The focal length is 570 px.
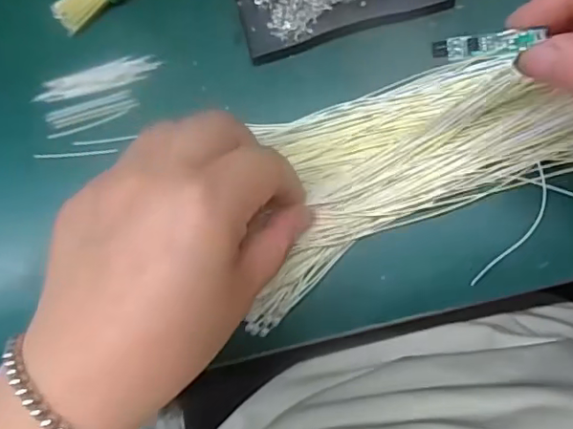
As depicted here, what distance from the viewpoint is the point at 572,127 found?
243 mm

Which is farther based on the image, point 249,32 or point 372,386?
point 372,386

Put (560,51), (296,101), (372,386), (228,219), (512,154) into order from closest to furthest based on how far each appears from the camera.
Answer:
(560,51) < (228,219) < (512,154) < (296,101) < (372,386)

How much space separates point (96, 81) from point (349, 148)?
136mm

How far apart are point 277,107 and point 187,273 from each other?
4.73 inches

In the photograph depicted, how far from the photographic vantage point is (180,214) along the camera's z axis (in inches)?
7.49

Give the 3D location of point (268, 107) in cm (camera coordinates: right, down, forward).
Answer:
(-0.9, -5.4, 28.4)

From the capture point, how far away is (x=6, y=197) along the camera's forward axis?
32.3 centimetres

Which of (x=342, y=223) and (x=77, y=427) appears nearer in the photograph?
(x=77, y=427)

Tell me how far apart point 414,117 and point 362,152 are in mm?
30

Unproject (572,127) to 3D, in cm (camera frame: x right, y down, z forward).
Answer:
(12.8, -3.9, 24.3)

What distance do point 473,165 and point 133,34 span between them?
0.597ft

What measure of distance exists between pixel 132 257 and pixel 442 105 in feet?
0.504

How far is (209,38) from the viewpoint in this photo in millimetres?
286

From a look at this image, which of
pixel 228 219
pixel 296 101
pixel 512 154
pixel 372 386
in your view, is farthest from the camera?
pixel 372 386

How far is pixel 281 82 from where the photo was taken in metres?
0.281

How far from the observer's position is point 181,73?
0.288 meters

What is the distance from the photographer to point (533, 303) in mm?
414

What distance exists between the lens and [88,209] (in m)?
0.207

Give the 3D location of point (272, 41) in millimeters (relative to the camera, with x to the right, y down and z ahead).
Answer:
(-7, -82, 270)

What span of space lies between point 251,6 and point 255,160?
96 millimetres

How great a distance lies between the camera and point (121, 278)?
18.9cm

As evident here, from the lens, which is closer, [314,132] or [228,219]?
[228,219]
